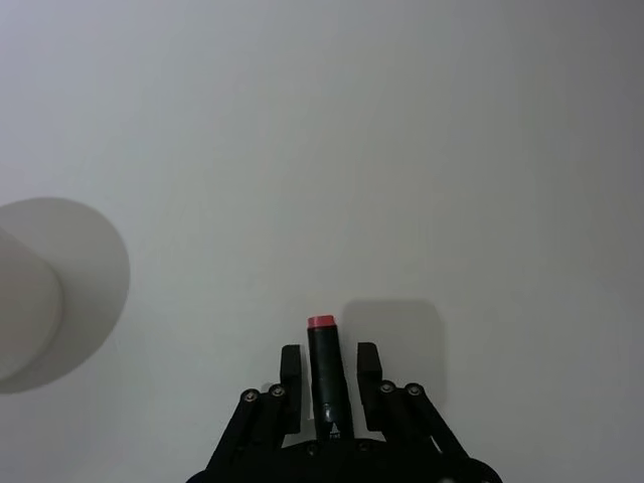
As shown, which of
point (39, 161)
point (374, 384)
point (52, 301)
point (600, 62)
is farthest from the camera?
point (600, 62)

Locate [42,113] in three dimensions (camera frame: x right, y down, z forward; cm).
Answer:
(-15.8, -7.4, 22.4)

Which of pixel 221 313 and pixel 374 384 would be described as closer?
pixel 374 384

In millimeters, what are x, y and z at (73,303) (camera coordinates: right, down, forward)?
(-118, 29, 188)

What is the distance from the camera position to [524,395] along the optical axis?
0.621ft

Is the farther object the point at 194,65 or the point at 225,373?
the point at 194,65

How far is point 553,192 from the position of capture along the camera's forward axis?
228 mm

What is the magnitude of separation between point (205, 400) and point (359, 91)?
192mm

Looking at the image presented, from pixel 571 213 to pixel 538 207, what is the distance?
19 millimetres

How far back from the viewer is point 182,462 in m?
0.17

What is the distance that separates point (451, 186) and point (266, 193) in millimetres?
104

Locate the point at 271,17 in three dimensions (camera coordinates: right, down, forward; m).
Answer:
(-0.031, -0.146, 0.256)

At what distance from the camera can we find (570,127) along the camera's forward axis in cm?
24.3

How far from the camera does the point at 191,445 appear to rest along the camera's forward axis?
17.3 cm

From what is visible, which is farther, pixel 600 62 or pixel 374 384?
pixel 600 62

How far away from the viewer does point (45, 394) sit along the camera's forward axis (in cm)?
17.6

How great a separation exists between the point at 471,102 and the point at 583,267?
0.381 feet

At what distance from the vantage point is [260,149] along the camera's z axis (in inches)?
8.84

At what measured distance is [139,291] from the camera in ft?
0.63

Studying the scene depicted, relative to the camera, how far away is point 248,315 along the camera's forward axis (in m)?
0.19

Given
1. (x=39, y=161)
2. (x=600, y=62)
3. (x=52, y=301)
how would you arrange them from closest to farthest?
(x=52, y=301) < (x=39, y=161) < (x=600, y=62)

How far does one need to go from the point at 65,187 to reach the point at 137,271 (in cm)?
6.4

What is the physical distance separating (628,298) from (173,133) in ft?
0.87
